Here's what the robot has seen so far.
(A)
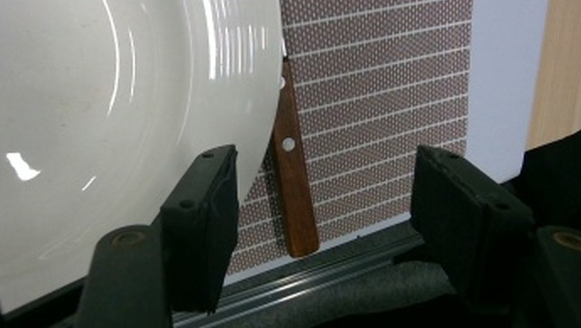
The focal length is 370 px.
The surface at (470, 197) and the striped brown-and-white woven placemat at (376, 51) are 0.108 metres apart.
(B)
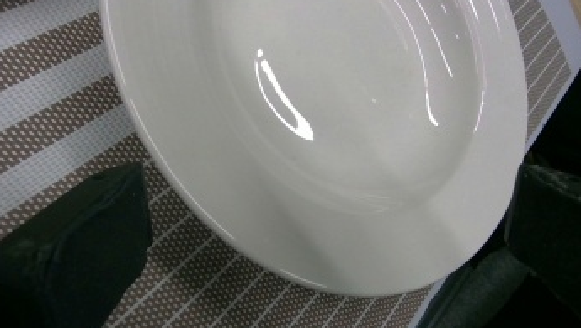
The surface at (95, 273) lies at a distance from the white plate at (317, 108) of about 0.120 metres.
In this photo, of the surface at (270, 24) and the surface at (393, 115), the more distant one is the surface at (393, 115).
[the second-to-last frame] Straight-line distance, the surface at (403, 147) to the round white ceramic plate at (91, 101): 0.147 metres.
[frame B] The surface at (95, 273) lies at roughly 0.066 metres from the camera.
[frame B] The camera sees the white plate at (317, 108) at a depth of 0.167 metres.
